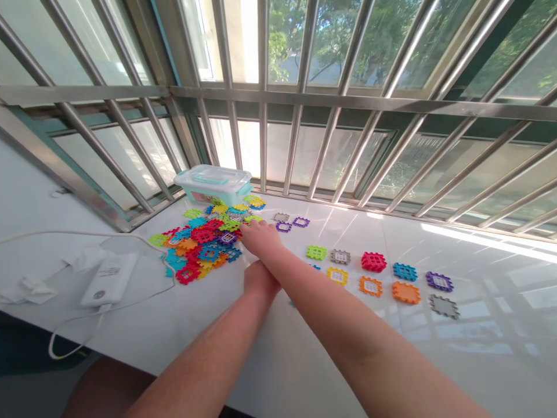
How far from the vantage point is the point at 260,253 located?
412 millimetres

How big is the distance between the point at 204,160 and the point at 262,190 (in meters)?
0.323

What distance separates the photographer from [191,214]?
0.625 m

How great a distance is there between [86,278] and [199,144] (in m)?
0.669

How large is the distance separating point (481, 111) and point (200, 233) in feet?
2.544

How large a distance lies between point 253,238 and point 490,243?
0.877 metres

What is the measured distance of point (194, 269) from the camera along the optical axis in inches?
17.54

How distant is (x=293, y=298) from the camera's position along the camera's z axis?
0.315m

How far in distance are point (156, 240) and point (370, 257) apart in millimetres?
613

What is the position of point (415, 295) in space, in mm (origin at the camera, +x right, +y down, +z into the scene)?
(323, 268, 423)

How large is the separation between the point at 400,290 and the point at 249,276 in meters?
0.361

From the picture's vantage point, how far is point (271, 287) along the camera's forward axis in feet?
1.231

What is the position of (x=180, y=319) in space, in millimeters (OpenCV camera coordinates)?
(-205, 307, 365)

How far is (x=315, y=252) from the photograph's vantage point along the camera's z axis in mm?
513

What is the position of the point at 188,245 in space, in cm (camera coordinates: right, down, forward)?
(-25.6, 13.7, 50.1)

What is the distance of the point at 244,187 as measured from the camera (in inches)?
25.23

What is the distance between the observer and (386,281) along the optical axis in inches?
17.99

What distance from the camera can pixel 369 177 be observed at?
0.659 m
